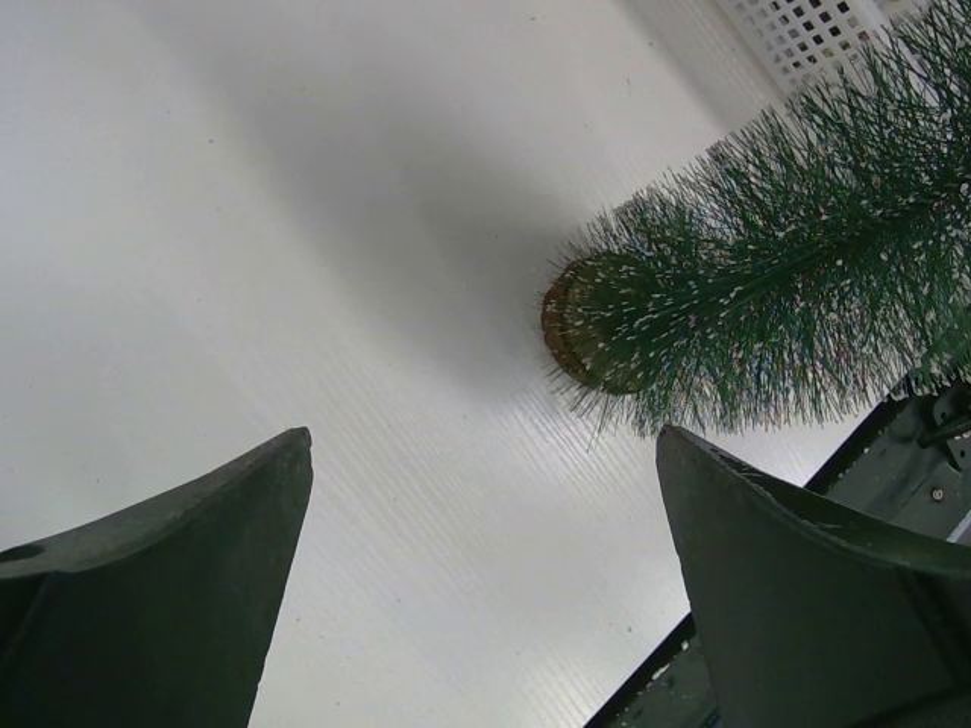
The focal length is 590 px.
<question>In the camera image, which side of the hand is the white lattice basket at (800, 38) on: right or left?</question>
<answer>right</answer>
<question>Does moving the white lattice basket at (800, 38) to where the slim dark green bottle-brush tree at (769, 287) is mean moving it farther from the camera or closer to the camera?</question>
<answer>closer</answer>
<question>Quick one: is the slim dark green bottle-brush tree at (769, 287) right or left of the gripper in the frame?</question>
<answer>right</answer>
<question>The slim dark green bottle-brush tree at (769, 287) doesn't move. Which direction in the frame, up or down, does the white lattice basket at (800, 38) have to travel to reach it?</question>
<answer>down</answer>
